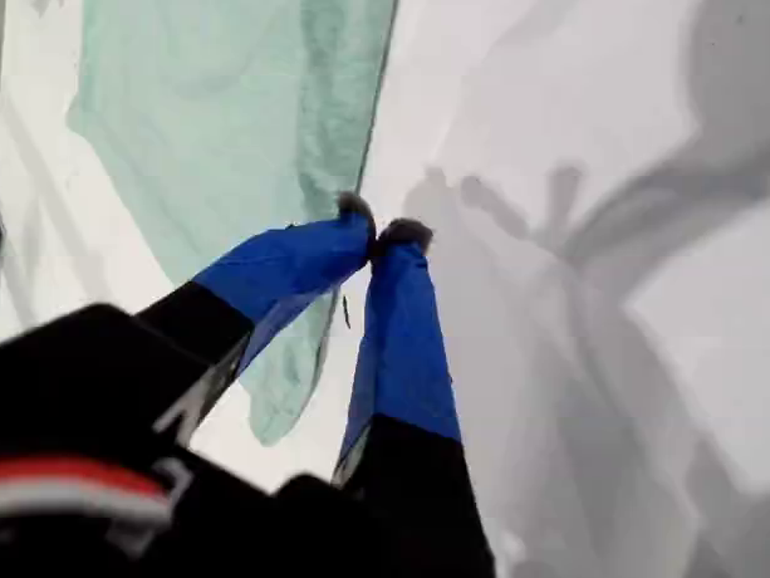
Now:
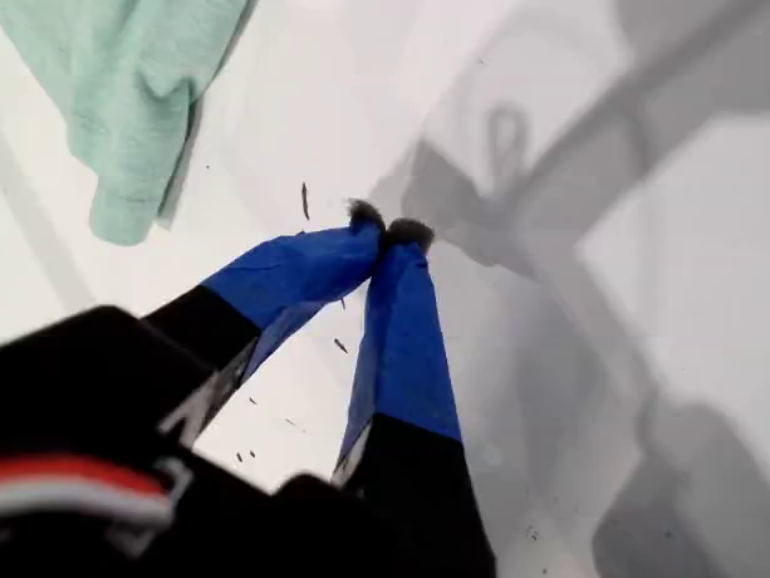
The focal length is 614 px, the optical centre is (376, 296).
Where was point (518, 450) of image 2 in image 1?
[538, 543]
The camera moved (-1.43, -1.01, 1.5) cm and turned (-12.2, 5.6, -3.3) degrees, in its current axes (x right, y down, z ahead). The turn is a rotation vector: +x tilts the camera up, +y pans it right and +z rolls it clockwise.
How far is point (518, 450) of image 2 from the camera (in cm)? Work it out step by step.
Match in image 1: (538, 543)
Lens distortion: small
Corrected for the turn = (538, 543) rotated by (12.2, -5.6, 3.3) degrees = (458, 404)
Disparity in x = 458 - 518 = -60 px
Pixels from centre = 458 - 376 = 82 px
Depth = (focal length · move right - pixels from centre · move ahead) / disparity = (614 · (-1.43) - 82 · 1.5) / (-60) = (-878.02 - 123) / (-60) = -1001.02 / (-60) = 16.7 cm
